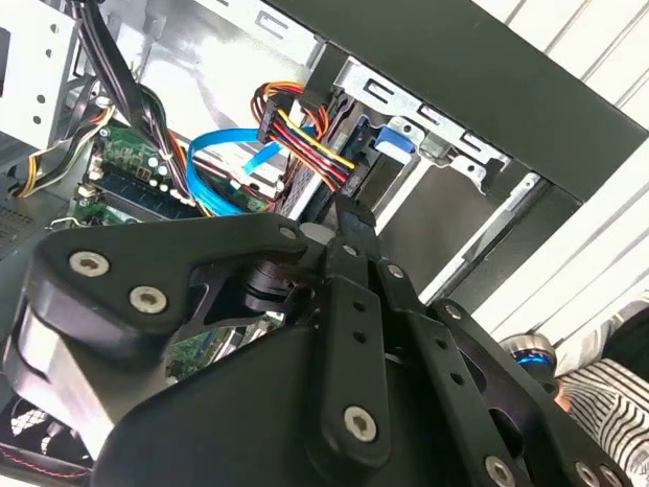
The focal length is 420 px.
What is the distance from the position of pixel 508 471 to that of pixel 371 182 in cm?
15.1

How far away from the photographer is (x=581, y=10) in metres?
0.30

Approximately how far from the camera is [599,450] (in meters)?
0.09

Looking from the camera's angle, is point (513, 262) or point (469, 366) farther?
point (513, 262)

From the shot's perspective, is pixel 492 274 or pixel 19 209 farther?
pixel 19 209

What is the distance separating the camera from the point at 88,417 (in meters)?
0.06

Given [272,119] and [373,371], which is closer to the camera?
[373,371]

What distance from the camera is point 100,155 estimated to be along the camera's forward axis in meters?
0.34

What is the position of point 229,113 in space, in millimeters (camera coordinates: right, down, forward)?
(-78, -106, 336)

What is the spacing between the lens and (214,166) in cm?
30.1

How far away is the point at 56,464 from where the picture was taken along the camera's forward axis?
0.33 metres

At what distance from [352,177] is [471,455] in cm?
14.4

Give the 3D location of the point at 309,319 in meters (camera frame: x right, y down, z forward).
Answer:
(-0.003, 0.017, 0.093)

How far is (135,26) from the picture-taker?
0.817 ft

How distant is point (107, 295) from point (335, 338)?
0.04m

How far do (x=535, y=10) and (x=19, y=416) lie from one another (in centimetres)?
51.9

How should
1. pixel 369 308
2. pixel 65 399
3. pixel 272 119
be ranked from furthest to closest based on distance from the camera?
pixel 272 119 > pixel 369 308 > pixel 65 399

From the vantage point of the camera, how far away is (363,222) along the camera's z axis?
0.481 ft

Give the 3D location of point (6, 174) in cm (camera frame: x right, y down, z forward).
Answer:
(-27.7, -6.1, 35.3)

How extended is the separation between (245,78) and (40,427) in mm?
337

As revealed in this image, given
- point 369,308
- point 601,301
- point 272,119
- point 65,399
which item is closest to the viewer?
point 65,399

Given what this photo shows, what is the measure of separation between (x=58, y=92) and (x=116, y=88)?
41 mm

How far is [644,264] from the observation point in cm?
41.0
